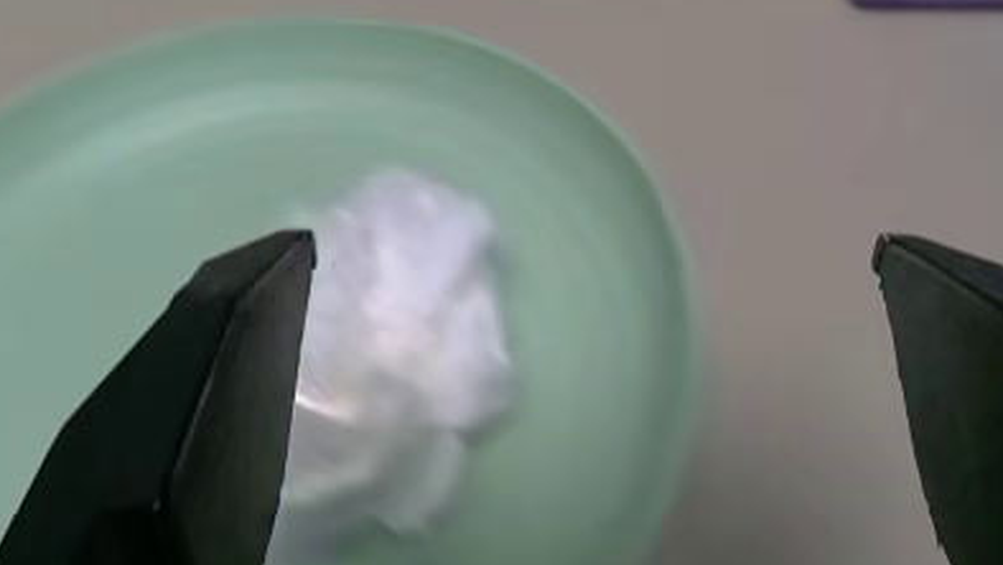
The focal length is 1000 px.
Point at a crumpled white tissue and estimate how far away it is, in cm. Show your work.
Position in the image: (411, 339)
Edge pixels: (385, 527), (431, 179)
Apparent span = √((431 − 385)² + (527 − 179)²) = 351 px
Real span ≈ 6.6 cm
Depth = focal length × real span / apparent span = 1000 × 6.6 / 351 = 18.8 cm
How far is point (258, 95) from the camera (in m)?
0.260
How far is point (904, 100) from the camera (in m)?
0.267
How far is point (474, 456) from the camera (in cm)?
19.2
